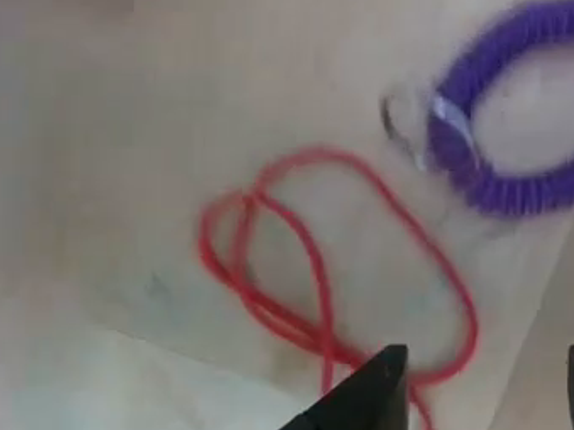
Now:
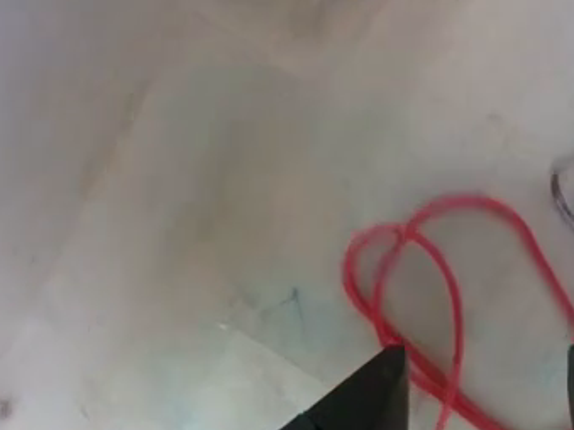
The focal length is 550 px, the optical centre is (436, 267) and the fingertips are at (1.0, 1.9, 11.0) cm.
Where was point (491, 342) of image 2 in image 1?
[360, 290]
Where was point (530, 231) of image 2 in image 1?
[376, 174]
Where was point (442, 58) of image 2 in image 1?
[255, 14]
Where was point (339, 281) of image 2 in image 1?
[198, 259]
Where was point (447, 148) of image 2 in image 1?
[279, 105]
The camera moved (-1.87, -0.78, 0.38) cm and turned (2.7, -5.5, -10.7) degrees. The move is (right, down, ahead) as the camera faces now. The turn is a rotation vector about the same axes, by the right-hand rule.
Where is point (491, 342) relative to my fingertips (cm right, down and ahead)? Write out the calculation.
Same point in image 1: (360, 290)
Lens distortion: small
With the camera's turn undone = (360, 290) rotated by (-2.7, 5.5, 10.7) degrees = (408, 306)
Disparity in x = 408 - 491 = -83 px
Pixels from centre = 408 - 436 = -28 px
Depth = (focal length × move right - pixels from centre × move ahead) / disparity = (550 × (-1.87) - (-28) × 0.38) / (-83) = (-1028.5 - (-10.64)) / (-83) = -1017.86 / (-83) = 12.3 cm
Right of the camera = (x - centre x) × depth / focal length = (491 - 436) × 12.3 / 550 = 1.2 cm
Down from the camera = (y - centre y) × depth / focal length = (342 - 267) × 12.3 / 550 = 1.7 cm
Offset = (right, down, depth) - fingertips = (1.2, 1.7, 12.3) - (1.0, 1.9, 11.0) = (0.2, -0.2, 1.3) cm
Is that point where the fingertips would close? maybe
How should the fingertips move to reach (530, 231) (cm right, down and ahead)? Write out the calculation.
Same point in image 1: (376, 174)
Lens distortion: small
With the camera's turn undone = (376, 174) rotated by (-2.7, 5.5, 10.7) degrees = (445, 196)
Disparity in x = 445 - 530 = -85 px
Pixels from centre = 445 - 436 = 9 px
Depth = (focal length × move right - pixels from centre × move ahead) / disparity = (550 × (-1.87) - 9 × 0.38) / (-85) = (-1028.5 - 3.42) / (-85) = -1031.92 / (-85) = 12.1 cm
Right of the camera = (x - centre x) × depth / focal length = (530 - 436) × 12.1 / 550 = 2.1 cm
Down from the camera = (y - centre y) × depth / focal length = (231 - 267) × 12.1 / 550 = -0.8 cm
Offset = (right, down, depth) - fingertips = (2.1, -0.8, 12.1) - (1.0, 1.9, 11.0) = (1.1, -2.7, 1.1) cm
Is that point where the fingertips would close? no
